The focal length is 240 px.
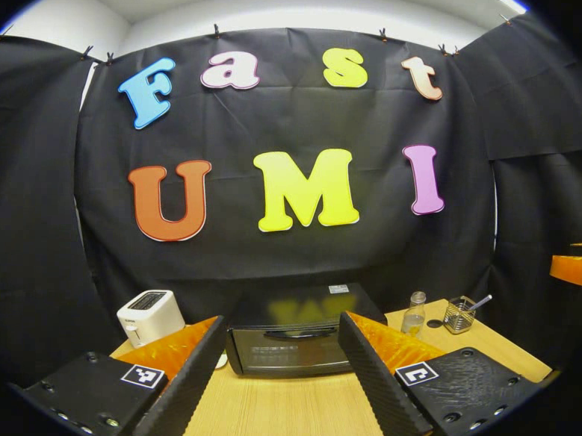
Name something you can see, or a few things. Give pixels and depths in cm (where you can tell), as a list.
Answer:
- black electric oven (293, 336): 37.1 cm
- white toaster (151, 315): 48.9 cm
- wooden bench (286, 421)
- wire basket (460, 315)

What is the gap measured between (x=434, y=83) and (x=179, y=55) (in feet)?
3.441

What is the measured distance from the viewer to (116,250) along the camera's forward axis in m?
0.663

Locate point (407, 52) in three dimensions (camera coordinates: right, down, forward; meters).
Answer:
(0.520, -0.823, 0.709)

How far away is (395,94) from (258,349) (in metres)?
0.995

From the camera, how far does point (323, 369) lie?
0.417 m

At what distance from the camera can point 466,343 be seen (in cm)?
41.2

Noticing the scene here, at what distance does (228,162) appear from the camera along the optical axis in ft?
2.356

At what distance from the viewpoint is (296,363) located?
41.6 centimetres

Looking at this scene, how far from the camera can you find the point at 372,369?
0.081m

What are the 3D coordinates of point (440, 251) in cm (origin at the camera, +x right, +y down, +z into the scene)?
(56.3, 14.5, 76.6)

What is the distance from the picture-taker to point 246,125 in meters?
0.715

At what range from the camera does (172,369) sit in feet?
0.235

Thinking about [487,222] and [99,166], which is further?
[487,222]

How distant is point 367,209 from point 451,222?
356 millimetres

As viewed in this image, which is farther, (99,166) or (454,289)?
(454,289)

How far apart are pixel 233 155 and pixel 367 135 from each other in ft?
1.490
